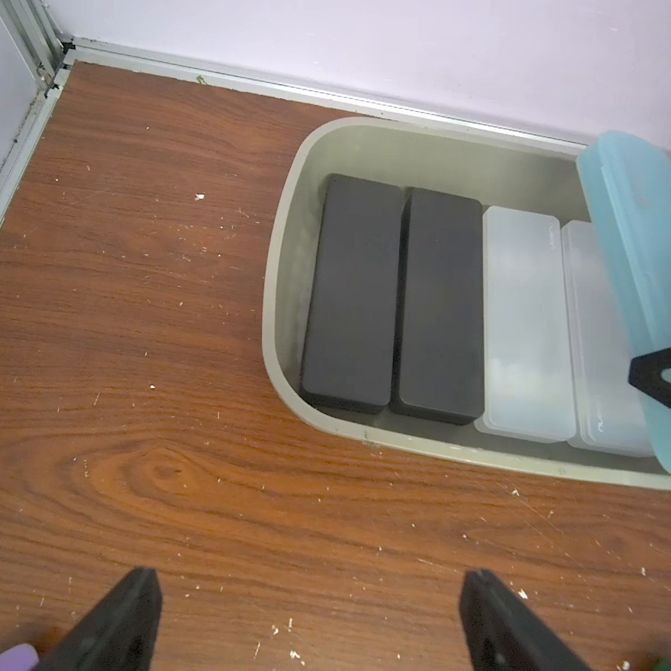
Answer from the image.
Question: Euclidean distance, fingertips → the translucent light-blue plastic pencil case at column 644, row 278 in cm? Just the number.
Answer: 25.8

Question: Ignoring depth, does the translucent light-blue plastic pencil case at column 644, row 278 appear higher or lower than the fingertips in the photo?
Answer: higher

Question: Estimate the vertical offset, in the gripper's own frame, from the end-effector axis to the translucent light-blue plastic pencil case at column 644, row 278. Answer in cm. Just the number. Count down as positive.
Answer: -2.4

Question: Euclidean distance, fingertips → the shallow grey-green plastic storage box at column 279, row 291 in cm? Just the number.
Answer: 20.0

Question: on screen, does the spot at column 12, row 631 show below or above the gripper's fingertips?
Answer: below

